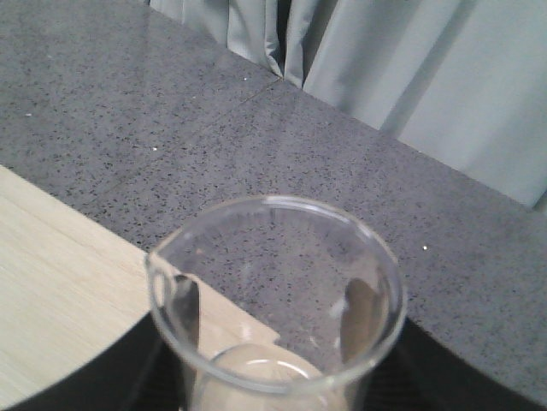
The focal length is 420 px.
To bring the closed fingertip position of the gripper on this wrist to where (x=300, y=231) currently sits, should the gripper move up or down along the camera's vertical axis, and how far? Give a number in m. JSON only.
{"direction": "up", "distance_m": 0.024}

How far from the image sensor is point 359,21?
446 millimetres

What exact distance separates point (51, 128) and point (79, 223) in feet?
0.40

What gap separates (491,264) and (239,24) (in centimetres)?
38.7

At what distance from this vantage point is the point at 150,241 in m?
0.26

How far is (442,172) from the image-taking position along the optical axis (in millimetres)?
463

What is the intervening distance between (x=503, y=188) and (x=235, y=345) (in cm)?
43.5

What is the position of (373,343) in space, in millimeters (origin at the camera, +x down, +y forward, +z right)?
(32, 91, 21)

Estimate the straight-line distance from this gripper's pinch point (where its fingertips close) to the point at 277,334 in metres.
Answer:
0.01

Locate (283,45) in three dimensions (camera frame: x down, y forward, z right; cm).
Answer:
(-17.9, 50.0, 0.8)

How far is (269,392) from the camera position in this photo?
0.05m

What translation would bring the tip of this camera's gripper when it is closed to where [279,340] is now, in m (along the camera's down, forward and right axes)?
(0.009, 0.003, 0.000)

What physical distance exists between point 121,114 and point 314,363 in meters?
0.31

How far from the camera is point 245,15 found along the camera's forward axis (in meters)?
0.50

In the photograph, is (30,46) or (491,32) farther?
(491,32)

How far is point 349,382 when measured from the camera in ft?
0.24

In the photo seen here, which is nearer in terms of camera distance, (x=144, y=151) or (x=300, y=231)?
(x=300, y=231)

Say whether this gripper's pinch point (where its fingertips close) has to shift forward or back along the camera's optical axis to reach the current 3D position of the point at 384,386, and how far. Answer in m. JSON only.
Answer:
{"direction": "back", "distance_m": 0.032}

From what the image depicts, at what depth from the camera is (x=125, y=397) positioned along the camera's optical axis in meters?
0.06

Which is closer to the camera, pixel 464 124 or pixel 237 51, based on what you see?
pixel 464 124

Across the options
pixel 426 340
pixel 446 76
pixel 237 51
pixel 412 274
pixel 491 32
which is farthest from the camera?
pixel 237 51

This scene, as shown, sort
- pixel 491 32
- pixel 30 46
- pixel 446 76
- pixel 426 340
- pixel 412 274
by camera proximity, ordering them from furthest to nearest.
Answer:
pixel 446 76
pixel 491 32
pixel 30 46
pixel 412 274
pixel 426 340

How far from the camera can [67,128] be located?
0.32m

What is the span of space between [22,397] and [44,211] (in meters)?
0.10

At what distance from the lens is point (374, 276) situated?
0.285ft

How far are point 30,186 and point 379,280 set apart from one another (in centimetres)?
22.7

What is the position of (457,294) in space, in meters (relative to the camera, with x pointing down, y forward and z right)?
(0.074, 0.318, 0.136)
